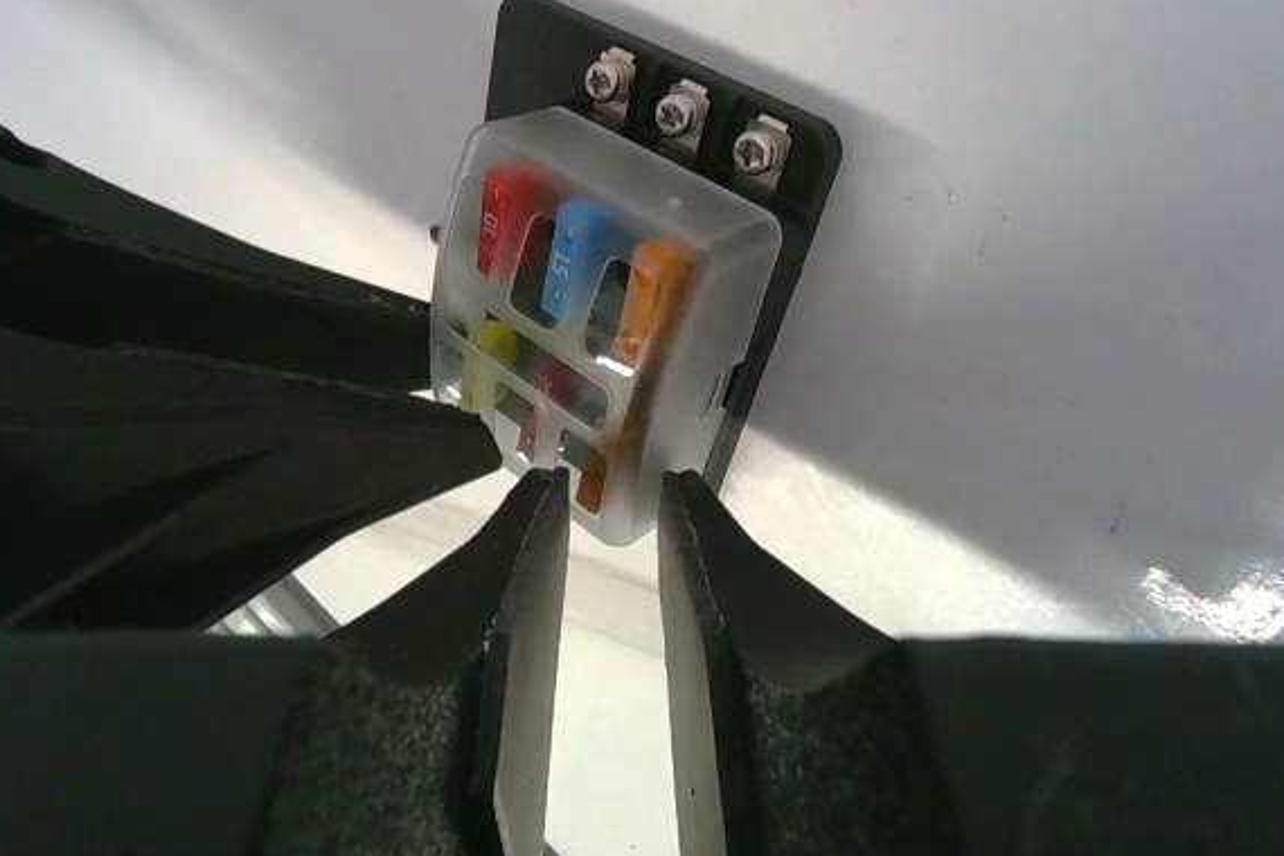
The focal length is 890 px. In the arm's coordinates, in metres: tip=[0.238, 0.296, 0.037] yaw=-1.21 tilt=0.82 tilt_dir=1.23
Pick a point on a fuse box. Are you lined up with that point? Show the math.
Fuse box: pixel (602, 278)
Going straight down, the gripper lands at: (597, 486)
Offset right in the picture ≈ 0.001 m
Offset up in the picture ≈ 0.036 m
Picture right, in the arm's axes = (cos(yaw), sin(yaw)) = (cos(-1.21), sin(-1.21)) = (0.353, -0.936)
Picture up, in the arm's axes = (-sin(yaw), cos(yaw)) = (0.936, 0.353)
Move = offset right × picture right + offset up × picture up = 0.001 × (0.353, -0.936) + 0.036 × (0.936, 0.353) = (0.034, 0.012) m
Goal = tip + move = (0.238, 0.296) + (0.034, 0.012) = (0.272, 0.308) m
Distance to move = √(0.034² + 0.012²) = 0.036 m
Lined up (within 0.02 m)? 0.036 ≥ 0.02, so no
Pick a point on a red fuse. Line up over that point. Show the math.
Red fuse: pixel (516, 192)
Going straight down, the gripper lands at: (597, 486)
Offset right in the picture ≈ -0.017 m
Offset up in the picture ≈ 0.047 m
Picture right, in the arm's axes = (cos(yaw), sin(yaw)) = (cos(-1.21), sin(-1.21)) = (0.353, -0.936)
Picture up, in the arm's axes = (-sin(yaw), cos(yaw)) = (0.936, 0.353)
Move = offset right × picture right + offset up × picture up = -0.017 × (0.353, -0.936) + 0.047 × (0.936, 0.353) = (0.038, 0.033) m
Goal = tip + move = (0.238, 0.296) + (0.038, 0.033) = (0.276, 0.329) m
Distance to move = √(0.038² + 0.033²) = 0.050 m
Lined up before the move (within 0.02 m)? 0.050 ≥ 0.02, so no
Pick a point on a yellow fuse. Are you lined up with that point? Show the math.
Yellow fuse: pixel (496, 339)
Going straight down, the gripper lands at: (597, 486)
Offset right in the picture ≈ -0.022 m
Offset up in the picture ≈ 0.021 m
Picture right, in the arm's axes = (cos(yaw), sin(yaw)) = (cos(-1.21), sin(-1.21)) = (0.353, -0.936)
Picture up, in the arm's axes = (-sin(yaw), cos(yaw)) = (0.936, 0.353)
Move = offset right × picture right + offset up × picture up = -0.022 × (0.353, -0.936) + 0.021 × (0.936, 0.353) = (0.012, 0.028) m
Goal = tip + move = (0.238, 0.296) + (0.012, 0.028) = (0.250, 0.324) m
Distance to move = √(0.012² + 0.028²) = 0.030 m
Lined up (within 0.02 m)? 0.030 ≥ 0.02, so no
